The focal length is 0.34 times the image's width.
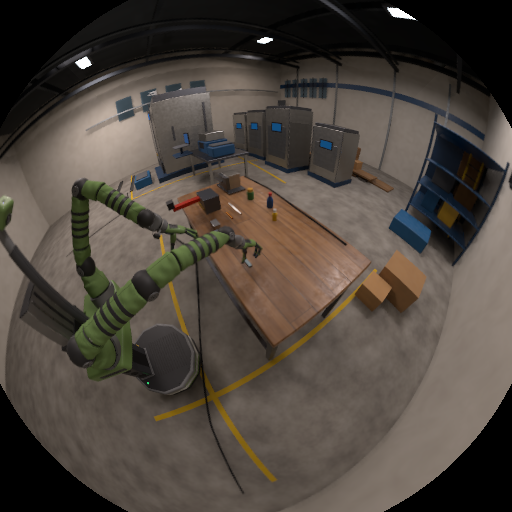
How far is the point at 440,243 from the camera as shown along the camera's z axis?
2227 mm

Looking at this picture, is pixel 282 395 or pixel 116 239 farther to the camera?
pixel 116 239

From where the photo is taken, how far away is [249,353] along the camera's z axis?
135.5 centimetres

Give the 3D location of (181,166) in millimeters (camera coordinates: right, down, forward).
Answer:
(-2220, -2666, 4326)

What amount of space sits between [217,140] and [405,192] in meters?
5.743

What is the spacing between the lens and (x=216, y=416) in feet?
3.117

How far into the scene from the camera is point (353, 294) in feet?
5.549

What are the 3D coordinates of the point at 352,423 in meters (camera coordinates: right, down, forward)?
(0.826, 1.434, 0.796)

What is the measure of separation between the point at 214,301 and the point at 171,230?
119.9 cm

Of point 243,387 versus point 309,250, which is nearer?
point 309,250

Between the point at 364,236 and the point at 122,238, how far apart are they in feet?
13.868

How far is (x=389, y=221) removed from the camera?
265.8 cm

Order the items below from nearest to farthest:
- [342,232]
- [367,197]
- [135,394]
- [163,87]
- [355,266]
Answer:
[355,266] < [135,394] < [342,232] < [367,197] < [163,87]

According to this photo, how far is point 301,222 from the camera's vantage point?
3.919 ft

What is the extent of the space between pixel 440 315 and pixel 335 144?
3.679m

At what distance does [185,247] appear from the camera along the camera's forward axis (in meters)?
0.537

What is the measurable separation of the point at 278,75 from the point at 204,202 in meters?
10.872

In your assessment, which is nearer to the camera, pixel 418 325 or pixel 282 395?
pixel 282 395

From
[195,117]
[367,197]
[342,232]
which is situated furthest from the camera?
[195,117]

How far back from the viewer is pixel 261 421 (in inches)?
36.47

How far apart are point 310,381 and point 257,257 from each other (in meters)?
1.165

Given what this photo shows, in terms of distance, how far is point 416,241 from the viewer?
2043 mm

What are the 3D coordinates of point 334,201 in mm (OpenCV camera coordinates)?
(1561, -1084, 3066)
